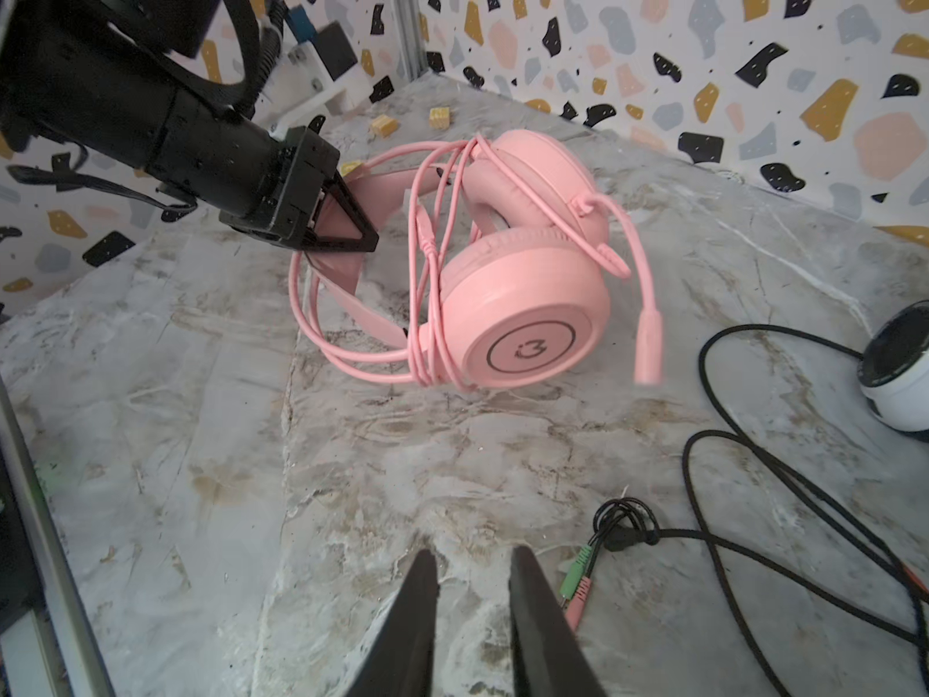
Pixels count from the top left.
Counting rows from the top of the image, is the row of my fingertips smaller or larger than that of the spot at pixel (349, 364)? larger
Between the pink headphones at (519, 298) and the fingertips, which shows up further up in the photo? the pink headphones at (519, 298)
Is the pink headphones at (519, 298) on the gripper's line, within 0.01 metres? no
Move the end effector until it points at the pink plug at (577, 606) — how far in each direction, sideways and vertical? 0.068 metres right, 0.164 metres down
